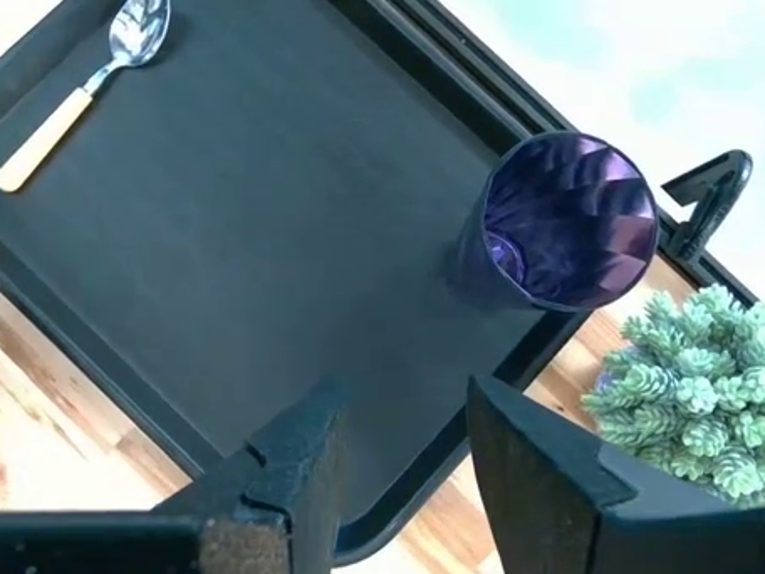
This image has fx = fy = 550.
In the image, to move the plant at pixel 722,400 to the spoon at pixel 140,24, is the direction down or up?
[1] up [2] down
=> 1
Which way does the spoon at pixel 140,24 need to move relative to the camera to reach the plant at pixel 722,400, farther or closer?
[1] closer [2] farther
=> 1
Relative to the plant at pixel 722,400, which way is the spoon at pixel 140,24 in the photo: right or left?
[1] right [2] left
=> 2
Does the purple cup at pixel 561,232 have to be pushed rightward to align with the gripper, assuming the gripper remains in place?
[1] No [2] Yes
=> 1
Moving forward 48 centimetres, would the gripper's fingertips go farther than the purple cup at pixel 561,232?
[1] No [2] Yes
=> 2
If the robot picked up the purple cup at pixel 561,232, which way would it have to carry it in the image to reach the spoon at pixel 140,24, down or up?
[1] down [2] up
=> 2
